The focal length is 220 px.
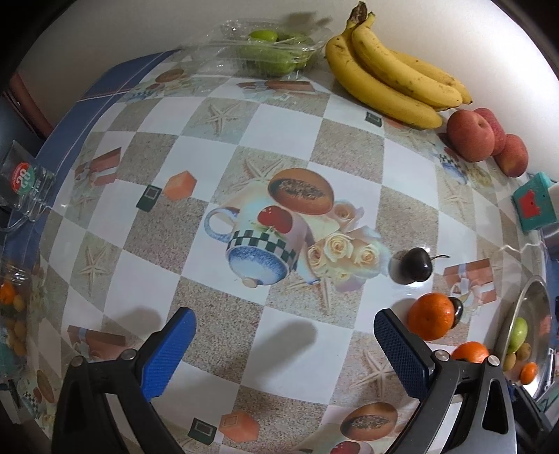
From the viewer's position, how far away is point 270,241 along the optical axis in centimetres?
15.7

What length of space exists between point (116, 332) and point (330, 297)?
0.18 meters

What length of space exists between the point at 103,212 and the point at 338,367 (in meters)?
0.26

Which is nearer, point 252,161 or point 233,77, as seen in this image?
point 252,161

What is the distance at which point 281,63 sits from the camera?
0.620ft

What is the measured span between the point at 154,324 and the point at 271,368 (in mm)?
95

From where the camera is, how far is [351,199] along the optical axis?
16.8 centimetres

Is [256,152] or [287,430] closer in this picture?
[287,430]

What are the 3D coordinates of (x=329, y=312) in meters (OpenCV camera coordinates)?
(0.033, 0.047, 0.146)

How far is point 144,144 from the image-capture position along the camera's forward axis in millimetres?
178

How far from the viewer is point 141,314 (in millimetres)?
138

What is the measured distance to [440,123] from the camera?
181 mm

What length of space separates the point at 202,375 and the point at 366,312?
0.13 m

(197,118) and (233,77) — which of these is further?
(233,77)

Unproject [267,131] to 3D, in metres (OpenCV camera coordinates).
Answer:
(-0.015, -0.109, 0.183)

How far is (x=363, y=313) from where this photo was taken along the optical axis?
0.15 m

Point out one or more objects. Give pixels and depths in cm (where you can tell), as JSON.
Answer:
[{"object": "clear container", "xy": [26, 181]}, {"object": "plum", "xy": [412, 266], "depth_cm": 14.1}]

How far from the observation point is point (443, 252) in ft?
0.52
